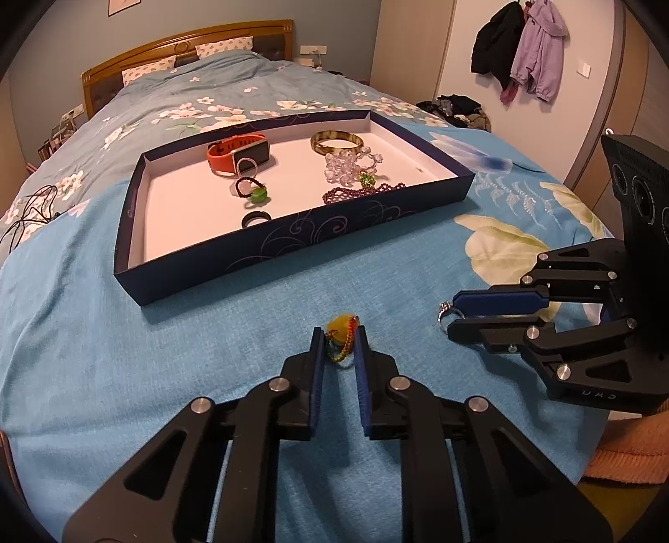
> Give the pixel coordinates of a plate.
not in this picture
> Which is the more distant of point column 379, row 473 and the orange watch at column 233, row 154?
the orange watch at column 233, row 154
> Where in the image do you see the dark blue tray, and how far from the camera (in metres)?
column 268, row 250, 0.16 meters
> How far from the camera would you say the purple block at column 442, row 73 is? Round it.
no purple block in this image
